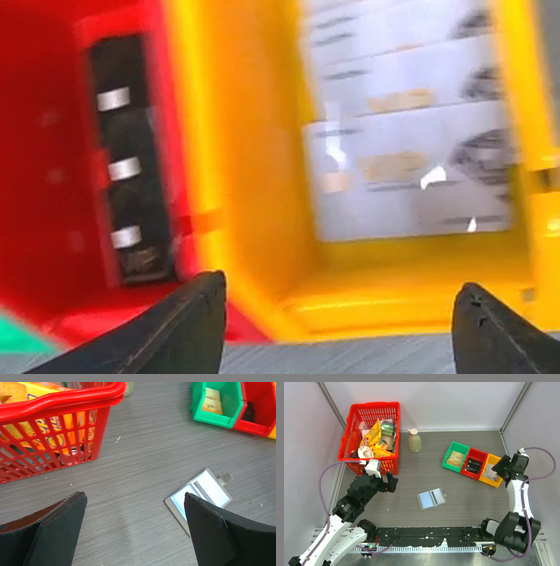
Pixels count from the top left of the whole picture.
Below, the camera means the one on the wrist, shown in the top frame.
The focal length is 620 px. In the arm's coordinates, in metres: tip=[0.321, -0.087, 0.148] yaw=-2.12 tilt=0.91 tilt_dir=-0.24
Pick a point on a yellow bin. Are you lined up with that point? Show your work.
Yellow bin: at (200, 76)
Going straight down, the gripper lands at: (445, 254)
Gap right in the picture ≈ -0.070 m
Gap up in the picture ≈ 0.065 m
Picture right, in the arm's axes = (cos(yaw), sin(yaw)) = (cos(-2.12), sin(-2.12)) = (-0.522, -0.853)
Picture up, in the arm's axes = (-sin(yaw), cos(yaw)) = (0.853, -0.522)
Move = gap right × picture right + gap up × picture up = -0.070 × (-0.522, -0.853) + 0.065 × (0.853, -0.522) = (0.092, 0.026) m
New position = tip + move = (0.321, -0.087) + (0.092, 0.026) = (0.413, -0.061) m
Length of the move = √(0.092² + 0.026²) = 0.096 m
Lined up (within 0.02 m)? 0.096 ≥ 0.02, so no
